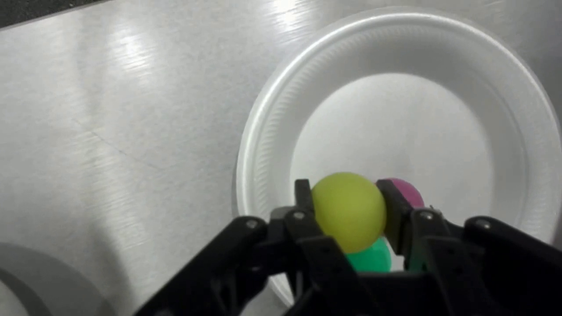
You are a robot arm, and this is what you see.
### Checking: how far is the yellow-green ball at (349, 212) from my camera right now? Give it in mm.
144mm

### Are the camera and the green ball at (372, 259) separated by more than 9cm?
yes

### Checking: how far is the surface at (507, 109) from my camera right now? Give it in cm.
22.3cm

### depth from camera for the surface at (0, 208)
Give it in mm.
207mm

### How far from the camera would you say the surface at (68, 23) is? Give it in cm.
20.7cm

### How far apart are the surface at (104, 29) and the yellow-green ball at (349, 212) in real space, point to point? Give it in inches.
7.6in

